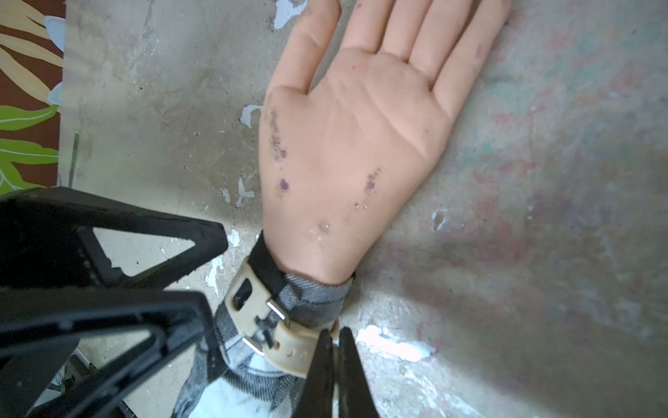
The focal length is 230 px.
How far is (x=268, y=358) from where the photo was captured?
3.78 inches

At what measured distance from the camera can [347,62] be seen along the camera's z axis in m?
0.110

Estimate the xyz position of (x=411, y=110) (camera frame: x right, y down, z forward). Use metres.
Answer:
(0.033, -0.037, 0.096)

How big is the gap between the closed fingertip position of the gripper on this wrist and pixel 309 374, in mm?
26

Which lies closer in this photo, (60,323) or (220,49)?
(60,323)

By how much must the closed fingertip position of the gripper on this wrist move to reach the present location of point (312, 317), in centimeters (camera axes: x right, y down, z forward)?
(-0.9, -0.5, 0.9)

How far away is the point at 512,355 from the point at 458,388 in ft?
0.096

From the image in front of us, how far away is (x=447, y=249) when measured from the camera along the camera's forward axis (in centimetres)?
11.5

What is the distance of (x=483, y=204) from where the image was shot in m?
0.108

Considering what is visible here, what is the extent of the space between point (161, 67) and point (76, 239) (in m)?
0.232

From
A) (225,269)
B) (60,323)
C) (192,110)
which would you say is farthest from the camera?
(192,110)

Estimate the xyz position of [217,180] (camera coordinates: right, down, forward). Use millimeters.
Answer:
(-100, -22, 205)

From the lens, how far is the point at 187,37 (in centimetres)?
23.3

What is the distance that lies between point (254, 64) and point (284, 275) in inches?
6.32

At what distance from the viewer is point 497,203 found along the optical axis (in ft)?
0.346

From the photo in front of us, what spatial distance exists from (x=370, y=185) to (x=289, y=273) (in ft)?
0.165

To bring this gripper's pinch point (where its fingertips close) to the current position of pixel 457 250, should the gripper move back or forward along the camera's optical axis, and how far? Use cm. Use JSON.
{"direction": "forward", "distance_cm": 1.8}

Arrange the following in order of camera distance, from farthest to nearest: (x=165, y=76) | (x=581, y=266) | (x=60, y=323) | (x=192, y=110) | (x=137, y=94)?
(x=137, y=94)
(x=165, y=76)
(x=192, y=110)
(x=581, y=266)
(x=60, y=323)

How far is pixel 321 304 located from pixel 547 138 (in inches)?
4.56

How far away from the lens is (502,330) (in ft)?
0.340

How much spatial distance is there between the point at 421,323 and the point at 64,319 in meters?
0.134

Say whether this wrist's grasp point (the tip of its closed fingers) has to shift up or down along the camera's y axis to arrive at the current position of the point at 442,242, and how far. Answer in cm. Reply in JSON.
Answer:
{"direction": "up", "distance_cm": 3.5}

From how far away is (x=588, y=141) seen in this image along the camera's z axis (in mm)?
91

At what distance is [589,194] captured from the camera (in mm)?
91

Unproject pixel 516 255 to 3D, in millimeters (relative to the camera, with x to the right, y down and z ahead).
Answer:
(80, 19, 102)

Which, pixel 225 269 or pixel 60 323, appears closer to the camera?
pixel 60 323

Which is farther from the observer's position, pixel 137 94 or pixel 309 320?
pixel 137 94
